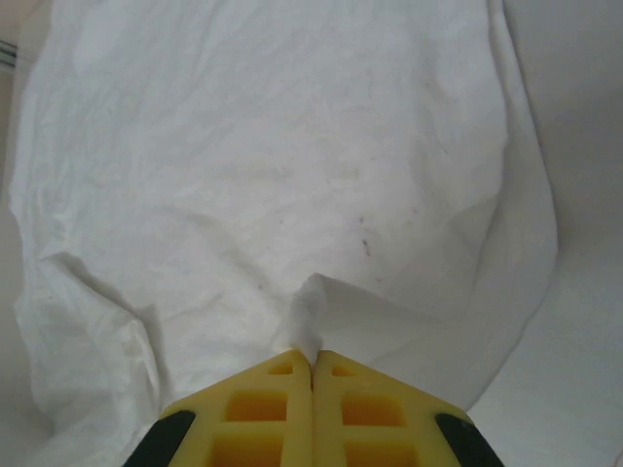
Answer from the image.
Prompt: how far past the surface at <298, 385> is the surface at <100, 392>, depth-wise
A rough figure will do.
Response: 12 inches.

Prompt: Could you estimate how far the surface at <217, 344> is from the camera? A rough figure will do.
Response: 11 inches.

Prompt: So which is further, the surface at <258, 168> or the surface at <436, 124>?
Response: The surface at <258, 168>.

